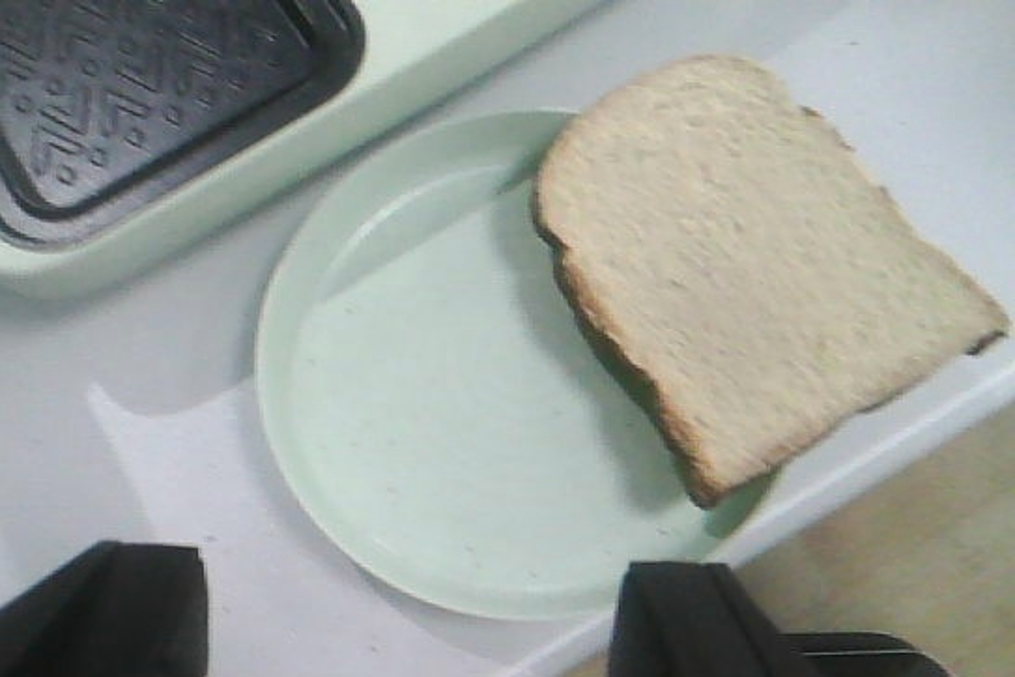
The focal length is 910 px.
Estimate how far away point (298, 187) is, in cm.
35.2
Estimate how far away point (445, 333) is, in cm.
32.9
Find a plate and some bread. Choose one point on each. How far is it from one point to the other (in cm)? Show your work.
Plate: at (457, 438), depth ≈ 31.8 cm
Bread: at (735, 257), depth ≈ 29.9 cm
Gap in the image plane ≈ 10.8 cm
Depth gap = 31.8 - 29.9 = 1.9 cm
Distance = √(gap in the image plane² + depth gap²) = √(10.8² + 1.9²) = 11.0 cm
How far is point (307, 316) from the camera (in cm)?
32.4
